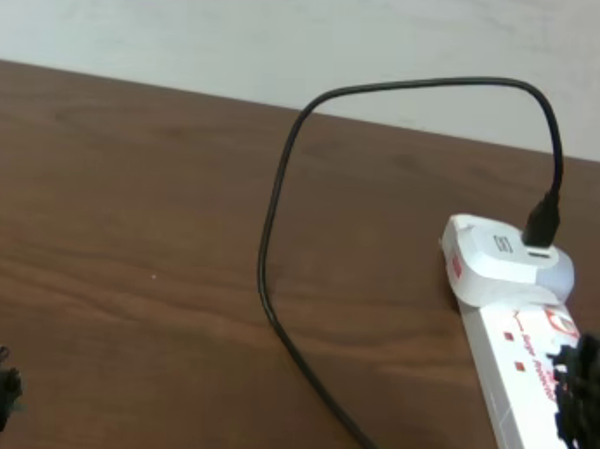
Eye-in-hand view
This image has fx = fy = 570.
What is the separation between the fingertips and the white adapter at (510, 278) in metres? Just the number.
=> 0.271
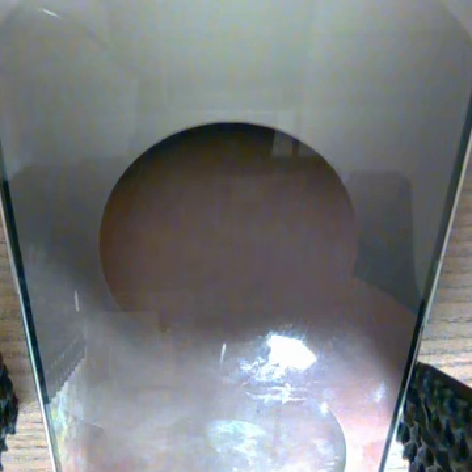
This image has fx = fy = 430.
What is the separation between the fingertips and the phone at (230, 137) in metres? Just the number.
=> 0.056
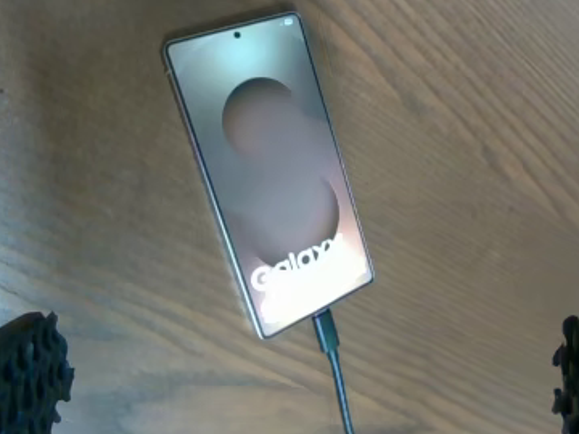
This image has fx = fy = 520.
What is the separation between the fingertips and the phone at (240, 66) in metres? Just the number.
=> 0.194
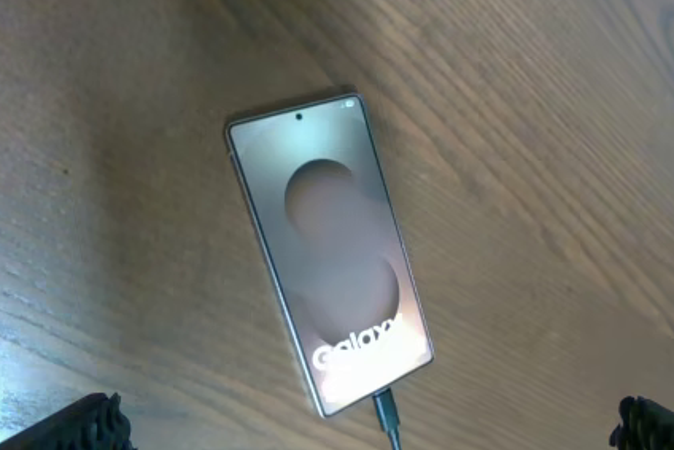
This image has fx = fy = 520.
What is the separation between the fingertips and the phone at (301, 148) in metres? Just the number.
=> 0.194
